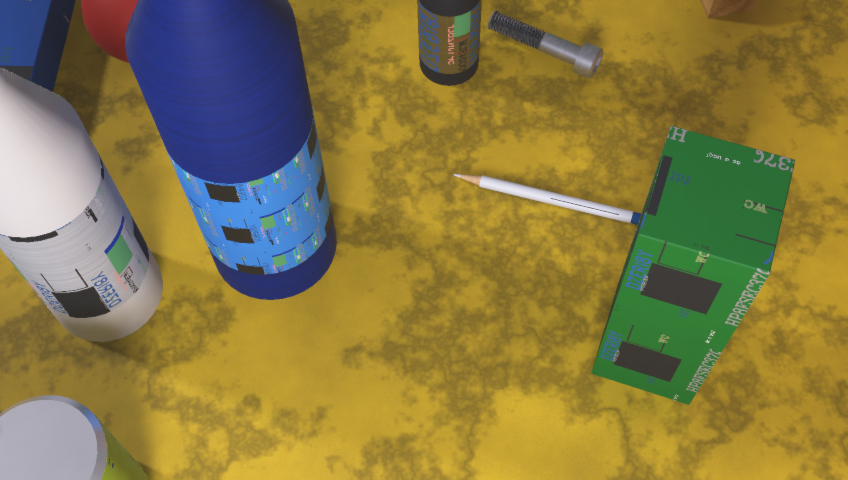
Question: Can you tell how far the pen located at x=553, y=198 is from the camera? Answer in inches. Round it. Don't use digits.
Answer: thirty inches

Question: Of the bolt located at x=549, y=43 and the box located at x=693, y=262, which is a longer way from the camera?
Answer: the bolt

Question: How far does the camera sit from the spot at x=343, y=229? Answer in inches. Round it. Don't use digits.
Answer: thirty inches

Question: I want to know how far the spot at x=379, y=140 is from the camera. Answer in inches. Round it. Don't use digits.
Answer: thirty-one inches

Question: Depth comparison between the spot at x=214, y=94 and the spot at x=615, y=308: which is farther?
Answer: the spot at x=615, y=308

Question: the camera and the spot at x=782, y=194 less than 12 inches apart? Yes or no?
Answer: no

